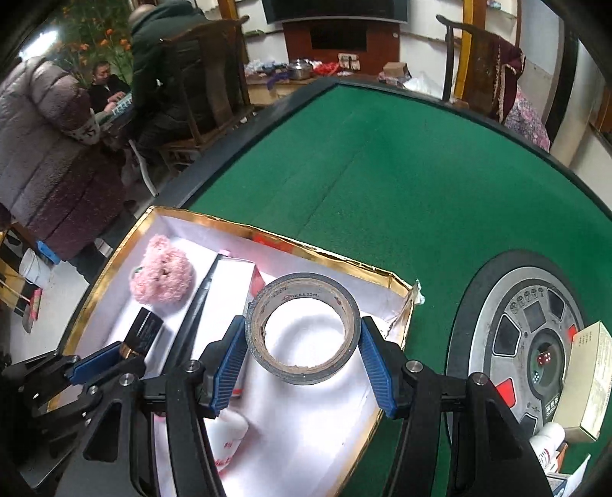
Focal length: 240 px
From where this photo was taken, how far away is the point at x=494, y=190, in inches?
7.8 inches
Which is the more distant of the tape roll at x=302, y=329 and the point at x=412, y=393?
the tape roll at x=302, y=329
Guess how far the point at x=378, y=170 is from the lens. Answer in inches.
8.9 inches
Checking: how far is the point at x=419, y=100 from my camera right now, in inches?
12.8 inches
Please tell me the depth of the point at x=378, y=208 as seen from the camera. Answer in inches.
7.9 inches
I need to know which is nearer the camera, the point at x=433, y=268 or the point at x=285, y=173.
the point at x=433, y=268
